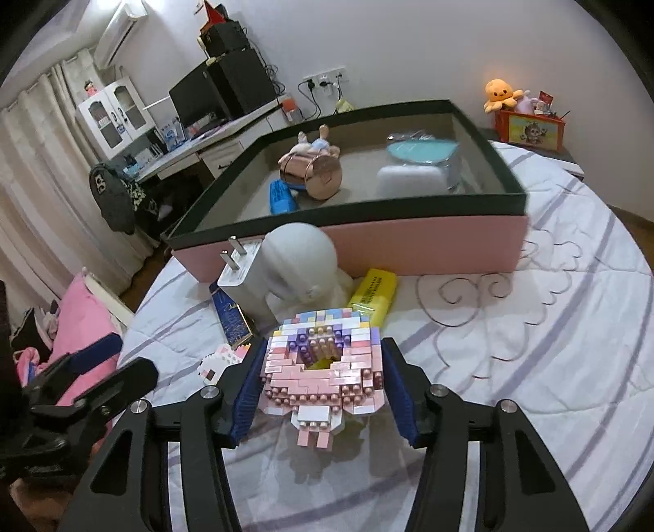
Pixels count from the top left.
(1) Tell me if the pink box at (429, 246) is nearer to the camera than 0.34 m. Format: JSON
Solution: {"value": true}
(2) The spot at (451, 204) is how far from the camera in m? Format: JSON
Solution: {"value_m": 0.113}
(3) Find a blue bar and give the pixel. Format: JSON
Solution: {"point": [280, 197]}
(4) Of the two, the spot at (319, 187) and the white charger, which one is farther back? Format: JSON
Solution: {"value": "spot at (319, 187)"}
